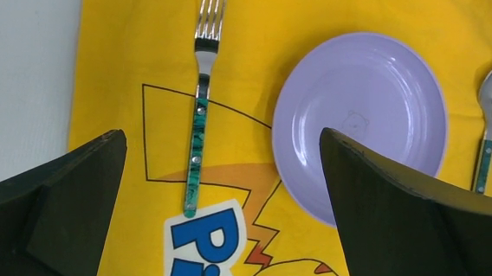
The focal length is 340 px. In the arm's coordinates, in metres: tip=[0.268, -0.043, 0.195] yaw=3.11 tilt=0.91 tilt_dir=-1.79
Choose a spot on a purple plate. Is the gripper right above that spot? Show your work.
Purple plate: pixel (362, 85)
Going straight down, the gripper lands at: (182, 118)
Offset right in the image ~ 0.190 m
Offset up in the image ~ 0.031 m
Image right, in the arm's axes = (cos(yaw), sin(yaw)) = (cos(3.11), sin(3.11)) = (-1.000, 0.032)
Image up, in the arm's axes = (-sin(yaw), cos(yaw)) = (-0.032, -1.000)
Move = offset right * image right + offset up * image up = 0.190 * (-1.000, 0.032) + 0.031 * (-0.032, -1.000) = (-0.191, -0.025) m
New position = tip + move = (0.268, -0.043) + (-0.191, -0.025) = (0.077, -0.068) m
Distance to move = sqrt((-0.191)**2 + (-0.025)**2) = 0.193 m
Lined up (within 0.02 m)? 0.193 >= 0.02, so no
